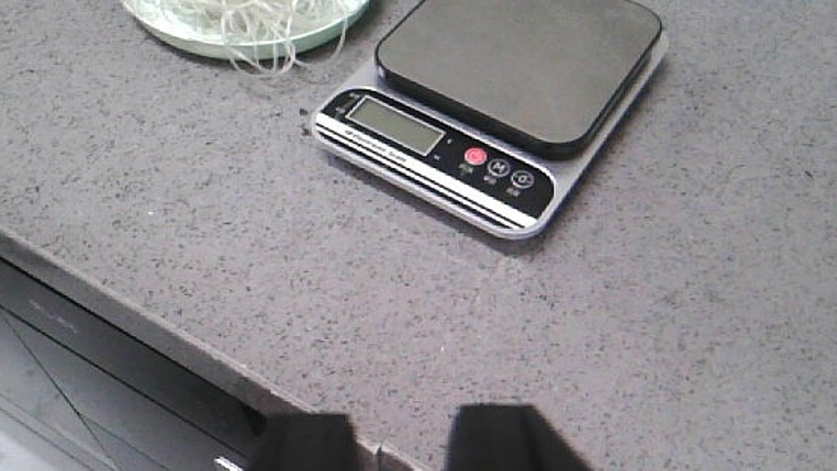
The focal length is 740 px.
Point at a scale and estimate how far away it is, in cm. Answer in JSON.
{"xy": [486, 102], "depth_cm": 41.3}
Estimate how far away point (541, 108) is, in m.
0.412
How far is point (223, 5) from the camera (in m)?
0.465
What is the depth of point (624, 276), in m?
0.390
